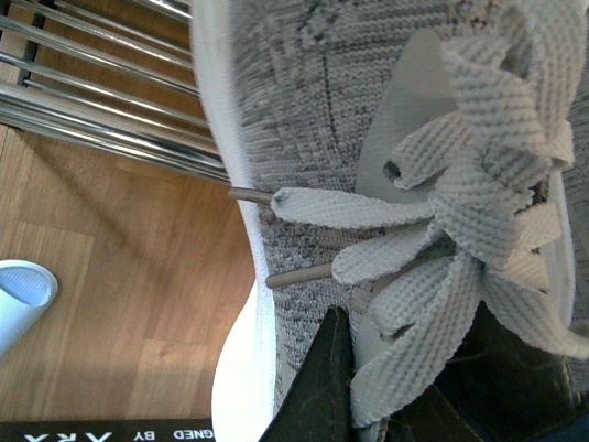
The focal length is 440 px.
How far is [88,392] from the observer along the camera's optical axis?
70.2 centimetres

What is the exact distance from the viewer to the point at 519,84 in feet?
0.20

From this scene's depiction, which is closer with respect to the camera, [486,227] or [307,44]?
[486,227]

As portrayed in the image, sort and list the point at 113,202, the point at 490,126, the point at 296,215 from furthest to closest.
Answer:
the point at 113,202 > the point at 296,215 > the point at 490,126

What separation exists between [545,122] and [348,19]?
0.135ft

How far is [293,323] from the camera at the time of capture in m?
0.10

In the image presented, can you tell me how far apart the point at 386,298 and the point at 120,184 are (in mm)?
678

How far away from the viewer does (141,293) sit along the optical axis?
0.72m

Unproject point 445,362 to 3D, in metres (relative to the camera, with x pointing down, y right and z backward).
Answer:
(0.021, 0.022, -0.063)

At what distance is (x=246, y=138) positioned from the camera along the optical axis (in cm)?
10.1

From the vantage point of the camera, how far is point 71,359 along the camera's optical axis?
68.9 cm

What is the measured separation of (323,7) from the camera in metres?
0.08

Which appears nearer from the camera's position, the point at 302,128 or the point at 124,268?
the point at 302,128

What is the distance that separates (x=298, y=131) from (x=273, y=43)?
0.02m

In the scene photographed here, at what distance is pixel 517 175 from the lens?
0.06 meters

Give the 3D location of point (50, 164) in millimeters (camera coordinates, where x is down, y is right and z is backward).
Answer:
(-82, -356, -648)

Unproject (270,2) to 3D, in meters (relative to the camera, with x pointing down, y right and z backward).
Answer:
(-0.044, -0.005, -0.089)

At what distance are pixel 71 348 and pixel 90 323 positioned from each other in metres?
0.05

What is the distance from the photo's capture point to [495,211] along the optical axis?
0.203 feet

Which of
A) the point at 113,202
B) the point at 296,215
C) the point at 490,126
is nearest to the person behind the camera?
the point at 490,126

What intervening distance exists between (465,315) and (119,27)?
649 millimetres

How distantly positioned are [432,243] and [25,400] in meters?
0.79

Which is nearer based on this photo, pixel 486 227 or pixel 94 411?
pixel 486 227
